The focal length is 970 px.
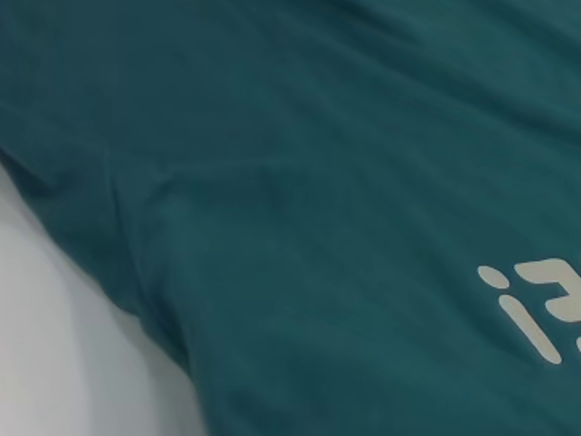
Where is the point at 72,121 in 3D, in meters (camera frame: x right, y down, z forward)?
(-0.074, -0.033, 0.348)

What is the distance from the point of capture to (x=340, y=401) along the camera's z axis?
0.27 m

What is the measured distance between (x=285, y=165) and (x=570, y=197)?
0.14 meters

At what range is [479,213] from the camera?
1.281 ft

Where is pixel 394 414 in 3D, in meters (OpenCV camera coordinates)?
(0.030, 0.056, 0.276)

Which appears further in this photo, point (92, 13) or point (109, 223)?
point (92, 13)

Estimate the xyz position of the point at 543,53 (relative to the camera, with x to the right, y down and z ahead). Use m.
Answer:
(0.143, -0.093, 0.550)

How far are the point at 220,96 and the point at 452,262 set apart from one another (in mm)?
115

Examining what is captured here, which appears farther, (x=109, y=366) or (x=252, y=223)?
(x=252, y=223)

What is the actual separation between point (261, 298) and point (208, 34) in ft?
0.55

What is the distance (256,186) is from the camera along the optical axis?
353mm

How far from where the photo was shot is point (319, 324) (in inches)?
11.85

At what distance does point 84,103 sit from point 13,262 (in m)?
0.09

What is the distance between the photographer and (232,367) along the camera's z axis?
258mm

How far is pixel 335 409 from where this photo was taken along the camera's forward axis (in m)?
0.27

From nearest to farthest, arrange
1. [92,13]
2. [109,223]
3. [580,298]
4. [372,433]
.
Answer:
[372,433] < [109,223] < [580,298] < [92,13]

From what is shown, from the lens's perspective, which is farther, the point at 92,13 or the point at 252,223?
the point at 92,13

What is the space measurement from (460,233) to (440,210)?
1.3 cm

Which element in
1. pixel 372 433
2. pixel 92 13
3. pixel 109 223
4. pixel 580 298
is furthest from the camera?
pixel 92 13

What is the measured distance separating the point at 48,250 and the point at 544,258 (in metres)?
0.19

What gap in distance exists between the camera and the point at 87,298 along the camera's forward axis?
0.941 feet

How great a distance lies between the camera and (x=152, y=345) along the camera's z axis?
28.0 cm

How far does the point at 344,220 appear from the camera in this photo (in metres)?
0.35
